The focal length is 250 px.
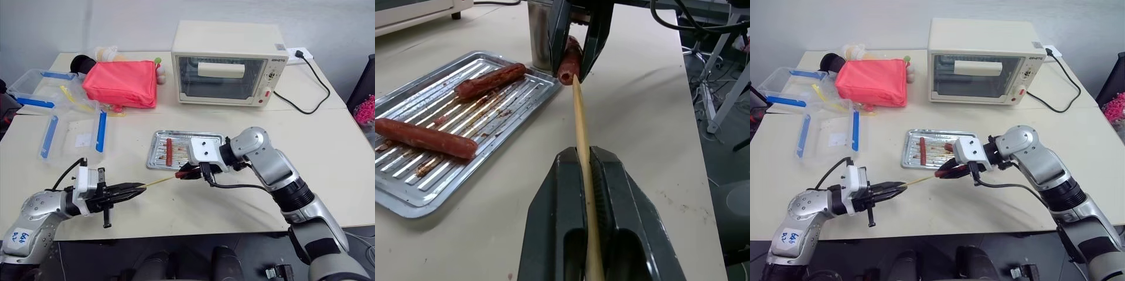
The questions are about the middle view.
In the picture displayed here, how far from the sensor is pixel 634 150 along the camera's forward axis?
8.70 inches

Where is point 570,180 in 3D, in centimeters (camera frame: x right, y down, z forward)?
(0.2, 1.2, 7.2)

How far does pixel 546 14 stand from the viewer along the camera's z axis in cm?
30.0

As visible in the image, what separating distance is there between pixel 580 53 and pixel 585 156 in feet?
0.37

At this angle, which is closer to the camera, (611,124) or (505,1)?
(611,124)

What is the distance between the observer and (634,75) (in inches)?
13.57

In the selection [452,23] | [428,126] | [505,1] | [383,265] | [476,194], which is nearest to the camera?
[383,265]

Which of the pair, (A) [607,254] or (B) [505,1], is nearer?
(A) [607,254]

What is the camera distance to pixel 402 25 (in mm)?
376

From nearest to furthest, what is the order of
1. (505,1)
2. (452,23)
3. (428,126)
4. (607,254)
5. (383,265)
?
(607,254) → (383,265) → (428,126) → (452,23) → (505,1)

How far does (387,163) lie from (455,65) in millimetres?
175

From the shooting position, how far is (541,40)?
1.053 ft

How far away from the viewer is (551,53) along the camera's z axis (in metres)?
0.17

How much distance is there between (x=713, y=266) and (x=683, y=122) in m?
0.16

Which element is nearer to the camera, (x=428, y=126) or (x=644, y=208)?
(x=644, y=208)

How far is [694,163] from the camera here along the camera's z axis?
213 mm

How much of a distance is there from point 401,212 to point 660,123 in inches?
9.45

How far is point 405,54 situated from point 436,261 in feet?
1.10

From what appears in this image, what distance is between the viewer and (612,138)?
23.2 cm

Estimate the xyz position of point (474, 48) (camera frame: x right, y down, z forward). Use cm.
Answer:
(-14.2, -14.7, 38.5)

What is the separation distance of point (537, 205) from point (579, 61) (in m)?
0.13

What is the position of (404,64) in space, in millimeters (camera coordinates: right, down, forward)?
(-217, -105, 330)

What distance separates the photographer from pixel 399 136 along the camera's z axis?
20.4 centimetres
